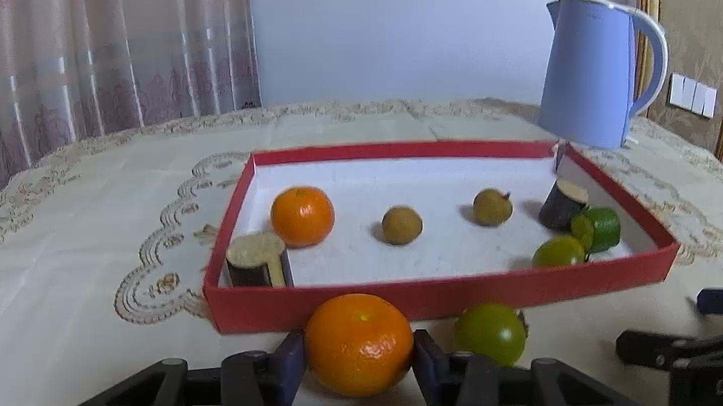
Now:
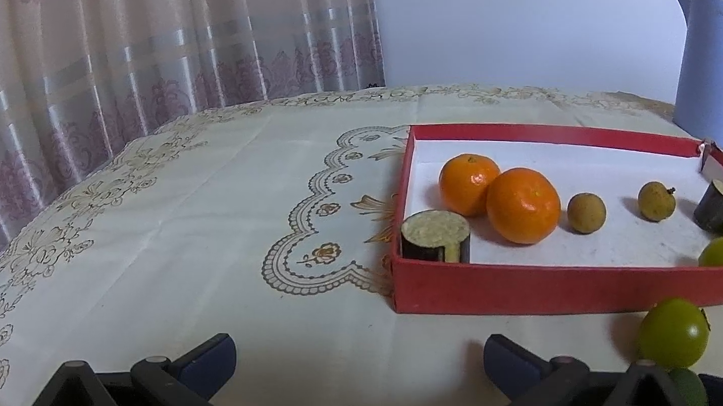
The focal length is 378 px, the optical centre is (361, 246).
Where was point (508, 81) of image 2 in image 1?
[380, 93]
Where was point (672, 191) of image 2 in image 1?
[507, 196]
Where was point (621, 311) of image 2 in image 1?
[439, 318]
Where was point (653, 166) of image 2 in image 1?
[501, 171]
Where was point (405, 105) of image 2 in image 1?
[262, 128]
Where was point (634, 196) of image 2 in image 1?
[470, 203]
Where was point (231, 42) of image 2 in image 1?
[110, 67]
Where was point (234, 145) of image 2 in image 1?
[101, 177]
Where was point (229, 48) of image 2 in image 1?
[108, 72]
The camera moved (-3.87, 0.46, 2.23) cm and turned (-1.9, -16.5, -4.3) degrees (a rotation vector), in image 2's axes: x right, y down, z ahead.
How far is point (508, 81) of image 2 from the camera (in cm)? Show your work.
Match in image 1: (380, 93)
Lens distortion: too large to triangulate
Estimated depth ≈ 103.1 cm
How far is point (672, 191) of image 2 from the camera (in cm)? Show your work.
Match in image 1: (507, 196)
Lens distortion: too large to triangulate
Estimated depth ≈ 19.7 cm
